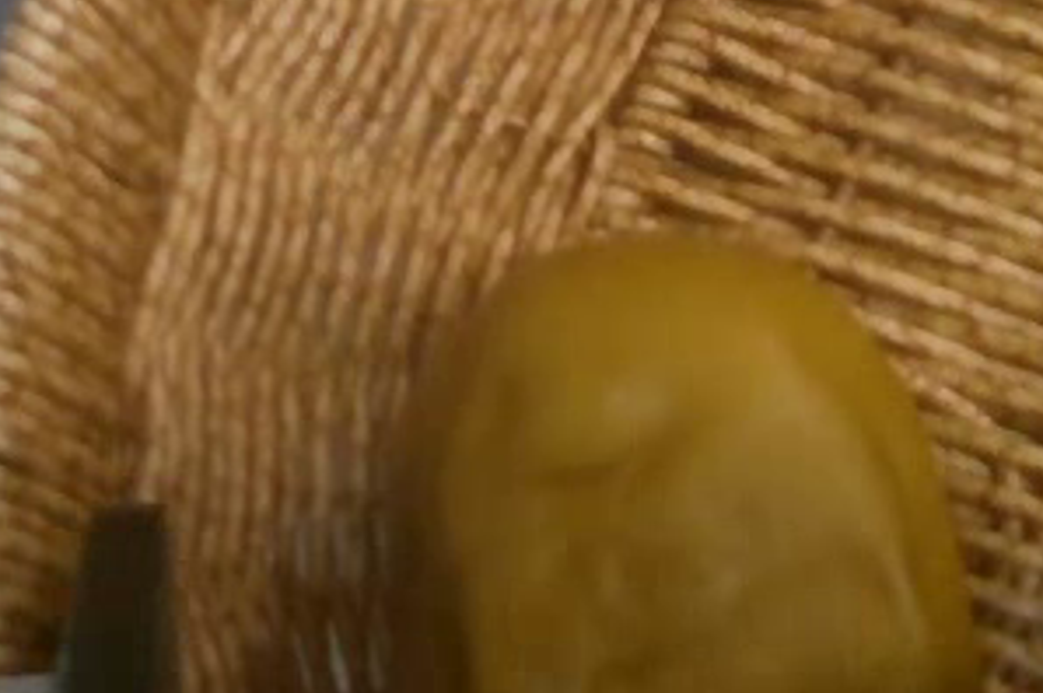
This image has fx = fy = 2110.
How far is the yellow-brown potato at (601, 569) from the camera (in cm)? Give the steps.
Actual size: about 4.8 cm
Edges: (404, 587), (954, 537)
Size in pixels = sqrt((954 - 404)^2 + (587 - 537)^2) = 552 px
Distance from the camera = focal length * actual size / size in pixels = 2110 * 4.8 / 552 = 18.3 cm
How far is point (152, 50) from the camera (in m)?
0.207
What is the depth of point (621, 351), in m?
0.186
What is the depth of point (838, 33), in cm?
24.2
